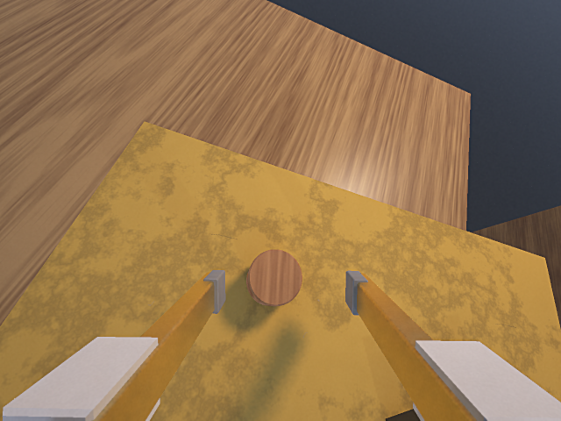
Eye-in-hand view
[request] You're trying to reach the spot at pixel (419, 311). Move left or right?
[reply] Right.
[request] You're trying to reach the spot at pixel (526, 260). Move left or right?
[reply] Right.
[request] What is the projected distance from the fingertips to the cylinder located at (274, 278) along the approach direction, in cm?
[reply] 1.0 cm.
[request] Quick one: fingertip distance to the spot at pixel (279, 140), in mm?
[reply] 159 mm.
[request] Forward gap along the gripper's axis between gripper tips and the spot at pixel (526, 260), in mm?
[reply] 99 mm.
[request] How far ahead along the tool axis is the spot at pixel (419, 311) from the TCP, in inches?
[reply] 2.0 in.
